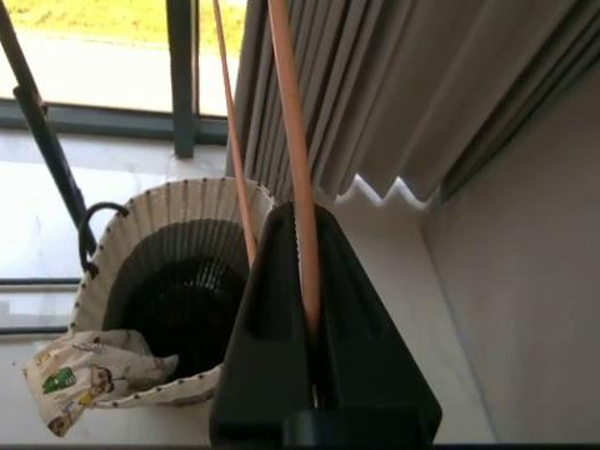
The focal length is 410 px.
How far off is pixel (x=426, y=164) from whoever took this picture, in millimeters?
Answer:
I'd say 1239 mm.
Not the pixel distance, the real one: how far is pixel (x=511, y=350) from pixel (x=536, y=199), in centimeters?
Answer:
38.7 cm
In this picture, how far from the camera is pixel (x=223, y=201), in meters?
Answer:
It's roughly 0.861 m from the lens.
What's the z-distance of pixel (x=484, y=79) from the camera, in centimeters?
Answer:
Its depth is about 101.7 cm.
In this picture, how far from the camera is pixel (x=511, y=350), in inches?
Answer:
About 42.3 in from the camera.
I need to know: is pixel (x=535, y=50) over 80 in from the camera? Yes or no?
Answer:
No
